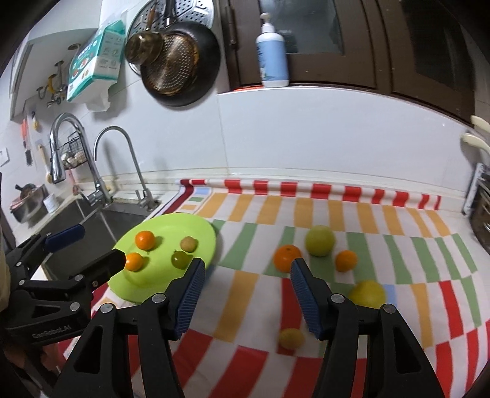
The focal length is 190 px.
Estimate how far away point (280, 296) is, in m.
0.230
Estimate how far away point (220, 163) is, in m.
0.467
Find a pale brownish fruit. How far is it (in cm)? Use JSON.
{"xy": [187, 243], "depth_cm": 29.8}
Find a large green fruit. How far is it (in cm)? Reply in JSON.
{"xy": [320, 240], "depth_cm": 26.3}
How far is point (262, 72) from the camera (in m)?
0.324
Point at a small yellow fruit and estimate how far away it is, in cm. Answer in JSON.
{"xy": [291, 337], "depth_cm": 16.2}
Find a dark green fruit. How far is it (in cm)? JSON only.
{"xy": [181, 259], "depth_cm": 27.0}
